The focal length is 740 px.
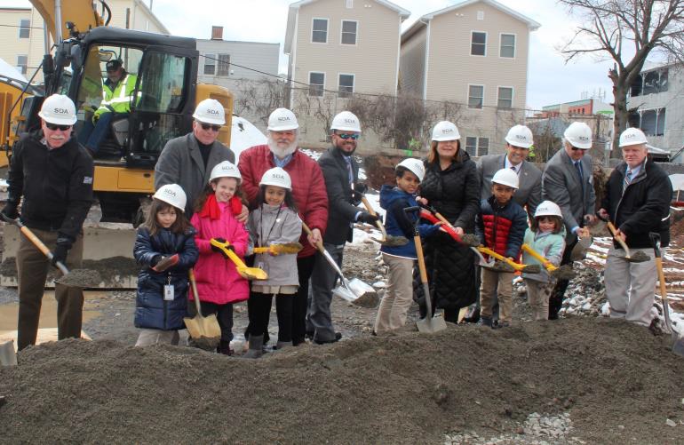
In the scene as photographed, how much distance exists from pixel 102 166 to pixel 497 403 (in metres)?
5.72

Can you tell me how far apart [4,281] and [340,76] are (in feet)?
77.8

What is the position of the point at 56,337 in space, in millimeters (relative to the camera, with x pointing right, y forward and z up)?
(-2402, 6215, -971)

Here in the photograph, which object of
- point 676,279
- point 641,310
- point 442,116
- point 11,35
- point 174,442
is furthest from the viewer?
point 11,35

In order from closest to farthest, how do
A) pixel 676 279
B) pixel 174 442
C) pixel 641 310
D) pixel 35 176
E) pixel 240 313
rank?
1. pixel 174 442
2. pixel 35 176
3. pixel 641 310
4. pixel 240 313
5. pixel 676 279

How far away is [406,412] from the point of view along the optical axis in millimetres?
4047

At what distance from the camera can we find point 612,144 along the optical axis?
90.0 feet

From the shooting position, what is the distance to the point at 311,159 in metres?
5.77

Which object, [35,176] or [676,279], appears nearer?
[35,176]

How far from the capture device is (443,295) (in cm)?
606

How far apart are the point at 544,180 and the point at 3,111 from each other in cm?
979

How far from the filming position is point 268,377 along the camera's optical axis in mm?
4043

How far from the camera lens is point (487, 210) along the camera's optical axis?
20.7 ft

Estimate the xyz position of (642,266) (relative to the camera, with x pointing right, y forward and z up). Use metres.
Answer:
(2.46, 6.04, -0.36)

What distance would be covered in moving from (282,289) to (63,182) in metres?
1.68

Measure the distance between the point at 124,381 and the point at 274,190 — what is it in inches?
75.9

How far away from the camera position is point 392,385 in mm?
4230

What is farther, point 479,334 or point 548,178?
point 548,178

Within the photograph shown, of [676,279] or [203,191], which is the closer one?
[203,191]

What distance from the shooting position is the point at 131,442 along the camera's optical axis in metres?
3.44

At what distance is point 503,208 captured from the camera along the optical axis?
6.22 meters

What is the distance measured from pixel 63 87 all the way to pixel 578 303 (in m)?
6.43

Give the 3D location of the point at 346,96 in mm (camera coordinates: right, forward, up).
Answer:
(198, 29938, 5112)
